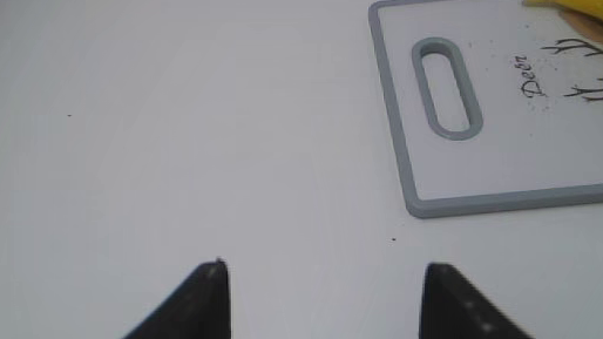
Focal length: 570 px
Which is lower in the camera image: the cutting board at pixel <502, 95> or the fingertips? the fingertips
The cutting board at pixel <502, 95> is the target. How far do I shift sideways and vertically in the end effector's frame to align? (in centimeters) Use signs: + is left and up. -14.1, -4.1
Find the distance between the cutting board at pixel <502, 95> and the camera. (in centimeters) 44.4
